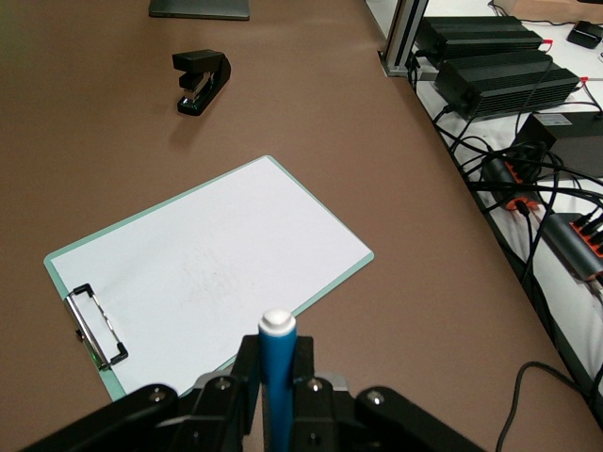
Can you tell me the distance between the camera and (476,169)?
1.822 ft

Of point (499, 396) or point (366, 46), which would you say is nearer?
point (499, 396)

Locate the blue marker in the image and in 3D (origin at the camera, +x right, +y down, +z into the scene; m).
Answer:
(278, 371), at (-0.010, 0.059, 0.149)

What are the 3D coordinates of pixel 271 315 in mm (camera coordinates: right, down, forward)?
(-13, 37, 151)

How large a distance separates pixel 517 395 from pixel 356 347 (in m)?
0.166

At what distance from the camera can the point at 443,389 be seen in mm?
359

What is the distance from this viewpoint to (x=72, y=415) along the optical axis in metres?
0.310

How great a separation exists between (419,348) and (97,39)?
2.538 feet

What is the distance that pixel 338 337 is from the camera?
38.0cm

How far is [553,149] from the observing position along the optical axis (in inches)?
20.68

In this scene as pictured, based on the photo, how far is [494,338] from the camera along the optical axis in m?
0.398

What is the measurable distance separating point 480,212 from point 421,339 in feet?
0.743

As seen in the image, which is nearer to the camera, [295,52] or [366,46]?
[295,52]

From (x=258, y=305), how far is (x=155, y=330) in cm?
10.5

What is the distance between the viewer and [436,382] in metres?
0.362

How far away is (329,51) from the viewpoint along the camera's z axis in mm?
755

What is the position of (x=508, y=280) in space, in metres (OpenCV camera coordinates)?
(0.253, 0.065, 0.449)

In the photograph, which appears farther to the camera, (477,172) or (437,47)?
(437,47)
